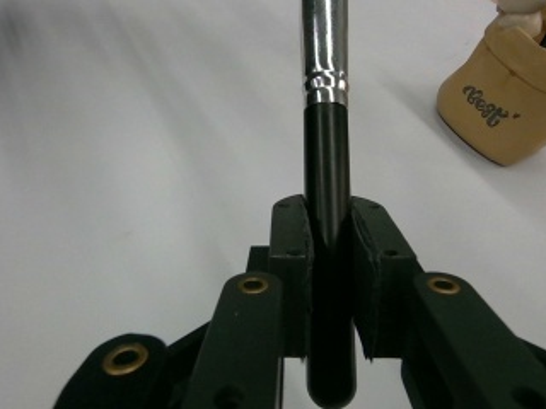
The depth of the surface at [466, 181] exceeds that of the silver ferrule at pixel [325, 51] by 14.9 cm.
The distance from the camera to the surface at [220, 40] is 29.2 cm.
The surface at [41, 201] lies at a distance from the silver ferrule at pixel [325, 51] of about 17.2 cm.
